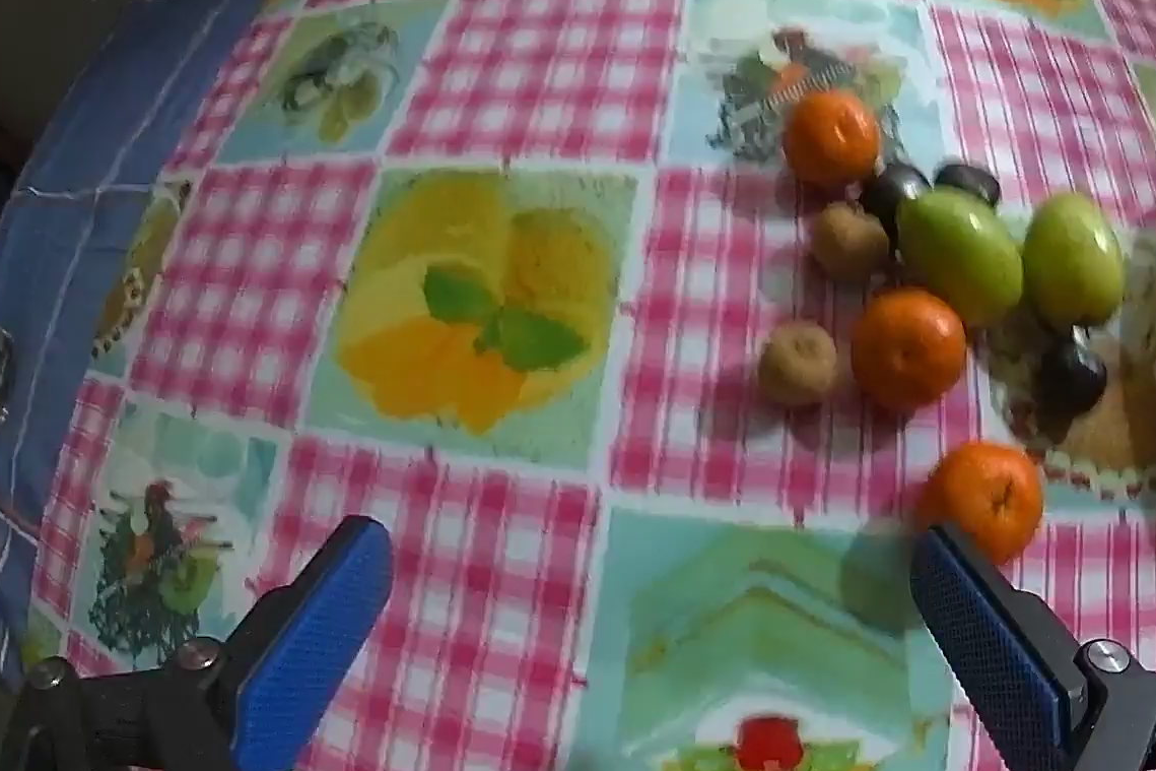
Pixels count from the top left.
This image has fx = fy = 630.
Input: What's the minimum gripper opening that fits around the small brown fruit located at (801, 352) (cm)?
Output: 2.4
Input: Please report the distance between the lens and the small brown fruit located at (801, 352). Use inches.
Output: 7.0
